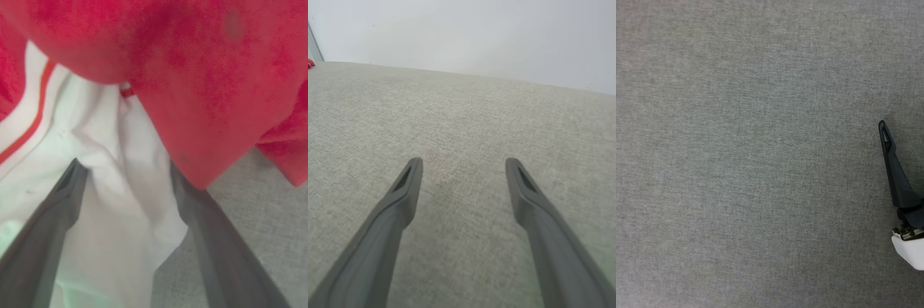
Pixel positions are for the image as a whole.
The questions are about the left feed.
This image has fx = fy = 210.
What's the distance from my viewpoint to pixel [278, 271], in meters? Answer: 0.118 m
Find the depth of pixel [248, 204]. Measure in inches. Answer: 4.7 in
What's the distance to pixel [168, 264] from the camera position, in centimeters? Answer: 11.8 cm
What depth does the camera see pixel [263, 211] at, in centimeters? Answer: 11.9 cm
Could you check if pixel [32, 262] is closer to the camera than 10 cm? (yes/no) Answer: yes
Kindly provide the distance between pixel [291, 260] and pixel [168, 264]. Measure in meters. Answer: 0.067 m
